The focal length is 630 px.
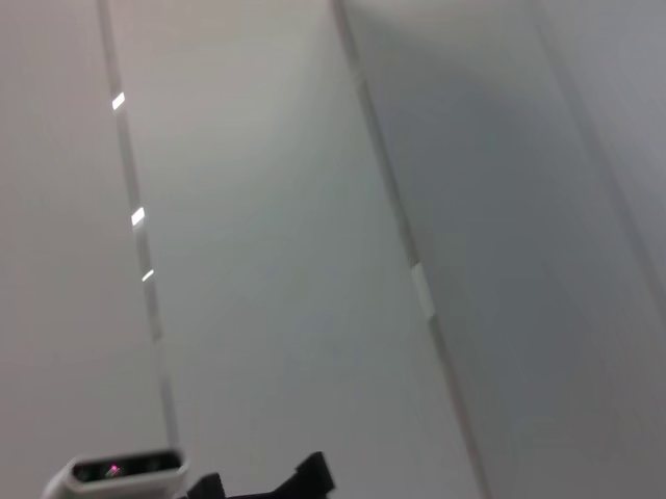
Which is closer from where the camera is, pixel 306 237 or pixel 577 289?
pixel 577 289

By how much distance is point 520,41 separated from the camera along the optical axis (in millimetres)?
655

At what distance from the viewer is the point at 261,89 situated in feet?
2.91

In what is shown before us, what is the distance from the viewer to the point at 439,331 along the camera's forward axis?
81.5 cm

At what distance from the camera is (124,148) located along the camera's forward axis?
31.58 inches

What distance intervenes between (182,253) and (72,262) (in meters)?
0.12

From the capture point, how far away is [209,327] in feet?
2.48

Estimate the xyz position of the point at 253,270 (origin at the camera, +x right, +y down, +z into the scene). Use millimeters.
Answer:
(-109, 25, 795)

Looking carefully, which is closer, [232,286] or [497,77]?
[497,77]

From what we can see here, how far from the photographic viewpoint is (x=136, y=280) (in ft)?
2.46

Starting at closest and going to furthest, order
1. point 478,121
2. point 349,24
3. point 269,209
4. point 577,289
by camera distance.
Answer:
point 577,289
point 478,121
point 269,209
point 349,24

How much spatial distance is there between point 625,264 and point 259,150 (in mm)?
486

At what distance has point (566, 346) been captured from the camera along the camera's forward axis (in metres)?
0.64

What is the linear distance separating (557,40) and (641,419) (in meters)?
0.36

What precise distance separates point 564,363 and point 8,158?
670 millimetres

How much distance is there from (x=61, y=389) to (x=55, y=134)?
1.028 feet

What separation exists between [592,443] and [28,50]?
31.78 inches

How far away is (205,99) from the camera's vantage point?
2.809ft

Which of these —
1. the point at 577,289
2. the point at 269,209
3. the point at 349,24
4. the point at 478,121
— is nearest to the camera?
the point at 577,289

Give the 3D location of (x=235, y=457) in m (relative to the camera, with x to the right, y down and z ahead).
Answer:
(-0.117, 0.232, 0.711)

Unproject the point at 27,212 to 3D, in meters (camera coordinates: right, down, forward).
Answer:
(-0.364, -0.045, 0.741)

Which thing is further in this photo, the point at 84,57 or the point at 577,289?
the point at 84,57

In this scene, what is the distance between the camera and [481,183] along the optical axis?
723 millimetres
